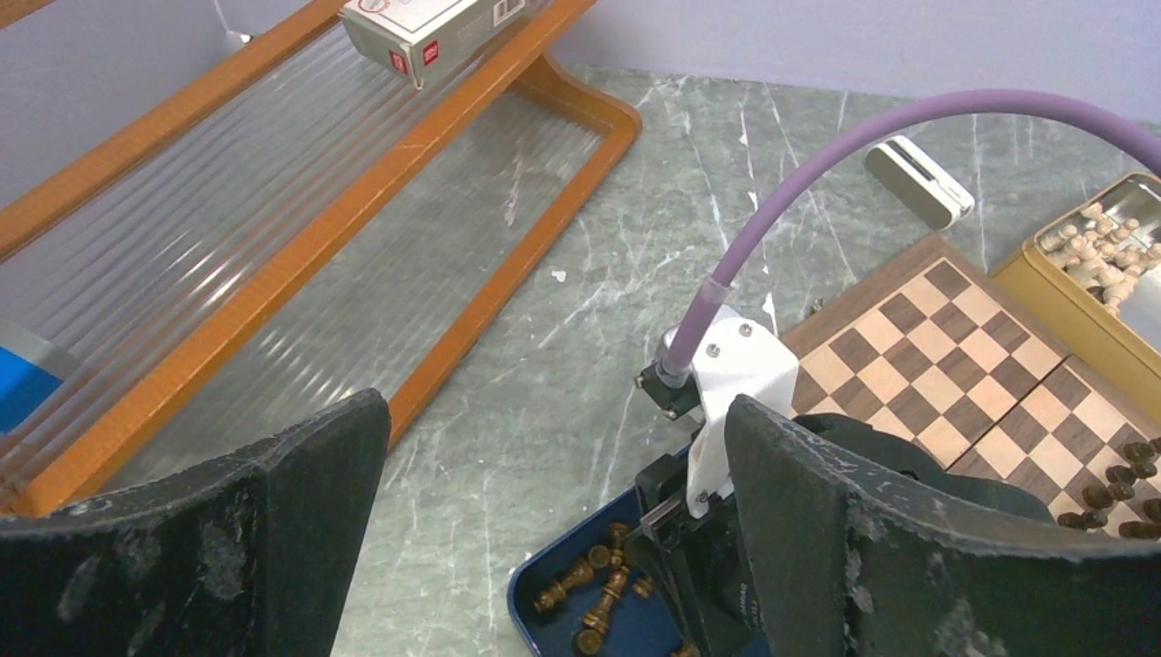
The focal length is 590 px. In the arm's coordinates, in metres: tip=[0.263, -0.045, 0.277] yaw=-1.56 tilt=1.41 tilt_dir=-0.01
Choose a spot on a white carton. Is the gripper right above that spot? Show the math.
White carton: pixel (416, 34)
Going straight down, the gripper lands at: (528, 551)
Offset right in the image ≈ -0.081 m
Offset up in the image ≈ 0.255 m
Image right, in the arm's axes = (cos(yaw), sin(yaw)) = (cos(-1.56), sin(-1.56)) = (0.011, -1.000)
Image up, in the arm's axes = (-sin(yaw), cos(yaw)) = (1.000, 0.011)
Move = offset right × image right + offset up × image up = -0.081 × (0.011, -1.000) + 0.255 × (1.000, 0.011) = (0.254, 0.084) m
Goal = tip + move = (0.263, -0.045) + (0.254, 0.084) = (0.517, 0.039) m
Length of the move = √(0.254² + 0.084²) = 0.268 m
Lined up (within 0.02 m)? 0.268 ≥ 0.02, so no
